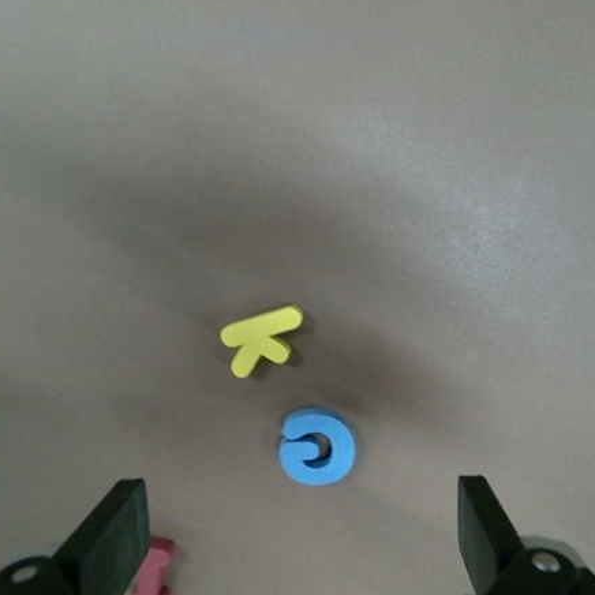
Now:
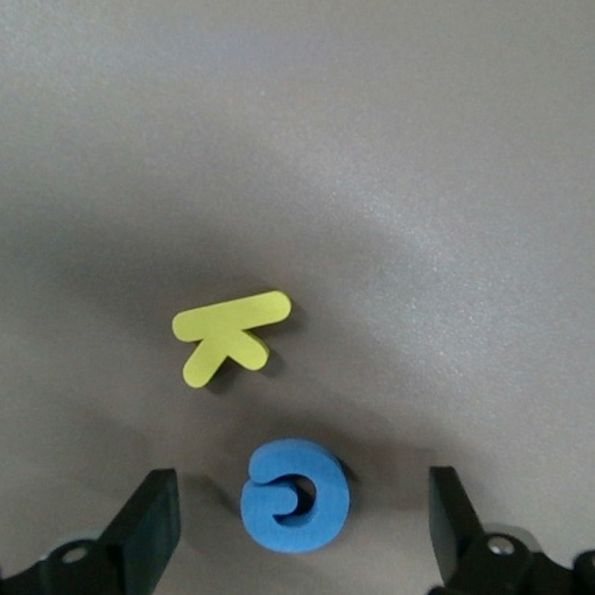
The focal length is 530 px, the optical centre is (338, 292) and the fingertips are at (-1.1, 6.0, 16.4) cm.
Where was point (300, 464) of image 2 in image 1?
[318, 426]
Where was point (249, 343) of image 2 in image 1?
[274, 344]
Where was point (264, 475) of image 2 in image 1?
[292, 434]
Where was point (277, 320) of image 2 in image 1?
[293, 327]
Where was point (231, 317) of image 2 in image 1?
[260, 327]
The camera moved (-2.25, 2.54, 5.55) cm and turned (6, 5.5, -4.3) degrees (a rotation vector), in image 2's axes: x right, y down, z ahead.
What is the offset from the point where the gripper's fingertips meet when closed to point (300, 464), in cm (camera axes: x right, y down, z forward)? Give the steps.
In image 1: (318, 426)
Lens distortion: small
Corrected for the turn = (318, 426) rotated by (-6, -5.5, 4.3) degrees = (253, 485)
Disparity in x = 253 - 300 = -47 px
Pixels from centre = 253 - 338 = -85 px
Depth = (focal length * move right - pixels from centre * move ahead) / disparity = (530 * (-2.25) - (-85) * 5.55) / (-47) = (-1192.5 - (-471.75)) / (-47) = -720.75 / (-47) = 15.3 cm
Right of the camera = (x - centre x) * depth / focal length = (300 - 338) * 15.3 / 530 = -1.1 cm
Down from the camera = (y - centre y) * depth / focal length = (464 - 292) * 15.3 / 530 = 5.0 cm
Offset = (right, down, depth) - fingertips = (-1.1, 5.0, 15.3) - (-1.1, 6.0, 16.4) = (0.0, -1.0, -1.1) cm
Would closing now pinch that exact spot? maybe
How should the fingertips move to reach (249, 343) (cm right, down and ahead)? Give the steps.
In image 1: (274, 344)
Lens distortion: small
Corrected for the turn = (274, 344) rotated by (-6, -5.5, 4.3) degrees = (214, 395)
Disparity in y = 395 - 343 = 52 px
Pixels from centre = 395 - 292 = 103 px
Depth = (focal length * move down - pixels from centre * move ahead) / disparity = (530 * 2.54 - 103 * 5.55) / 52 = (1346.2 - 571.65) / 52 = 774.55 / 52 = 14.9 cm
Right of the camera = (x - centre x) * depth / focal length = (249 - 338) * 14.9 / 530 = -2.5 cm
Down from the camera = (y - centre y) * depth / focal length = (343 - 292) * 14.9 / 530 = 1.4 cm
Offset = (right, down, depth) - fingertips = (-2.5, 1.4, 14.9) - (-1.1, 6.0, 16.4) = (-1.4, -4.6, -1.5) cm
Would closing now pinch that exact spot? no
